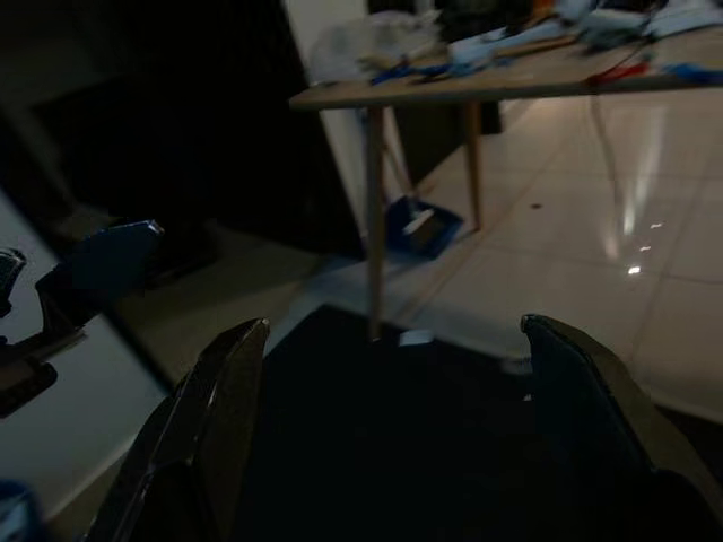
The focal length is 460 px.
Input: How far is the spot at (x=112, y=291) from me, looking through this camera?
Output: 20.8 cm
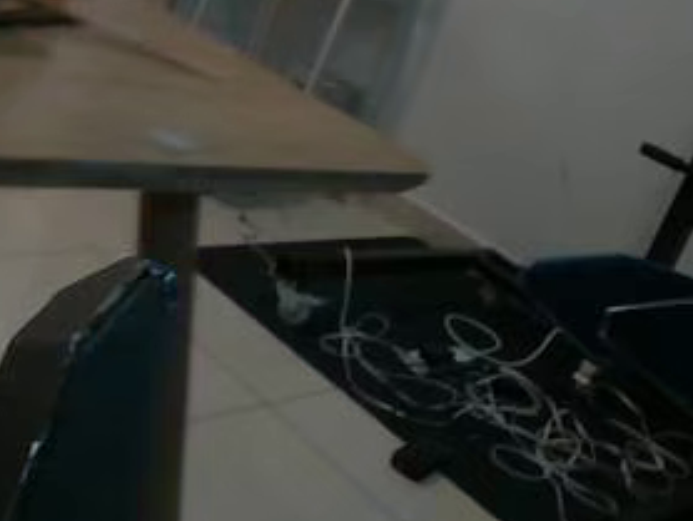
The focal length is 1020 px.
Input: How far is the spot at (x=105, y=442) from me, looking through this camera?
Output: 9.1 cm
